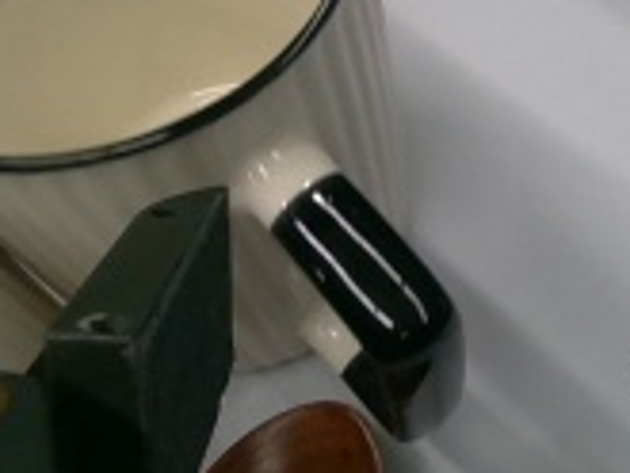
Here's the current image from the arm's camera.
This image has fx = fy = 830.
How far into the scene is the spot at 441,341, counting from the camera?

about 0.112 m

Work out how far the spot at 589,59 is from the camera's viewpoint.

about 0.219 m

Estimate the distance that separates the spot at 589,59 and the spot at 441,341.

about 0.136 m

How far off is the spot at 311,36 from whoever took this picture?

about 0.113 m

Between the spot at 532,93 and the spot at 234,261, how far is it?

about 0.112 m

